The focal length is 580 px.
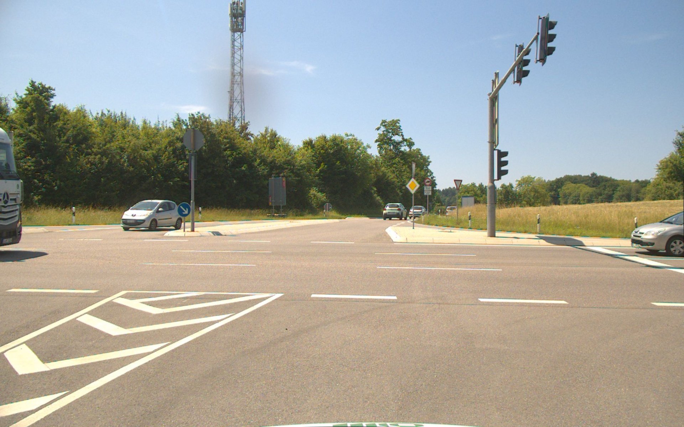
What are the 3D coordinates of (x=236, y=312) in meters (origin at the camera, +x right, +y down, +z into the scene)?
(-1.61, 1.41, 8.29)

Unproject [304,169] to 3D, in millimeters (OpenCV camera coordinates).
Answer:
(-5295, -4751, 70966)

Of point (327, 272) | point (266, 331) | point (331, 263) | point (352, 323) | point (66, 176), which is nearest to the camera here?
point (266, 331)

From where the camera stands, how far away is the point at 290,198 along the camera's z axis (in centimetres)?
7217

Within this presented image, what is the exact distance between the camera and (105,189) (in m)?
51.6

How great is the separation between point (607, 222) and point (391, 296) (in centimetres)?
2681

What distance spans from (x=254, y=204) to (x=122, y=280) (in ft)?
172

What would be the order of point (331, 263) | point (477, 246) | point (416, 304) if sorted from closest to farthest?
point (416, 304) → point (331, 263) → point (477, 246)

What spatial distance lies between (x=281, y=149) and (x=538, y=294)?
210 feet

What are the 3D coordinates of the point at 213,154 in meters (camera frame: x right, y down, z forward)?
(-14.12, -5.55, 60.46)

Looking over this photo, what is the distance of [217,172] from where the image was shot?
58529 mm

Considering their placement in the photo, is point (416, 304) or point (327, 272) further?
point (327, 272)

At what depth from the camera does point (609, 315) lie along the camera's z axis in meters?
8.62

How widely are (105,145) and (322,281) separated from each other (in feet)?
154

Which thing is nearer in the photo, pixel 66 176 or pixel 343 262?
pixel 343 262

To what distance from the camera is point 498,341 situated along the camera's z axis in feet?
22.7

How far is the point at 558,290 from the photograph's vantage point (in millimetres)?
10883

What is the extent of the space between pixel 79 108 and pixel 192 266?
50.2 m

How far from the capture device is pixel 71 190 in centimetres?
4939

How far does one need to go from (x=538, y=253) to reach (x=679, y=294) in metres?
7.53

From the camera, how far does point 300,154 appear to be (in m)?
73.1

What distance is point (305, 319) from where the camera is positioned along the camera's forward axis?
796 centimetres
